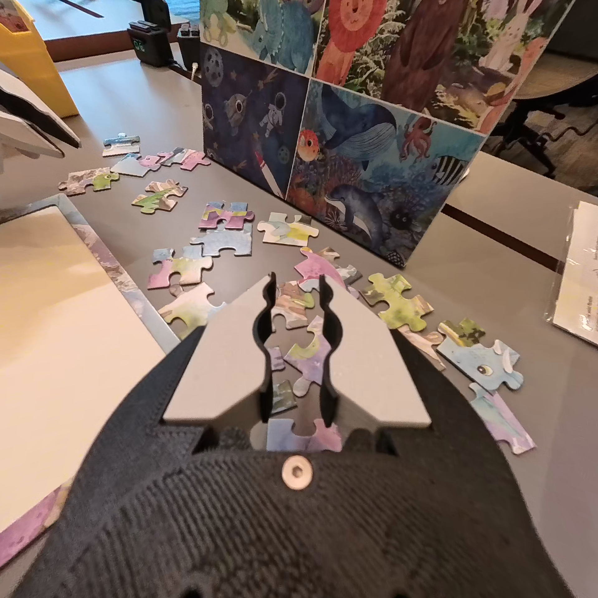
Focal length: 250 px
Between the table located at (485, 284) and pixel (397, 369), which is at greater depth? Farther: the table located at (485, 284)
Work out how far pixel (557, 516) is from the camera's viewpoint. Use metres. 0.14 metres, roughly.
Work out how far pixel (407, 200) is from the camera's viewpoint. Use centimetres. 21 centimetres.
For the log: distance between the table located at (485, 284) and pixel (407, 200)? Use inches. Roughly 4 inches in a straight line.
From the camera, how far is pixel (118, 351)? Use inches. Estimated at 7 inches.
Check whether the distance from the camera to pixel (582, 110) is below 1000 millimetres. No
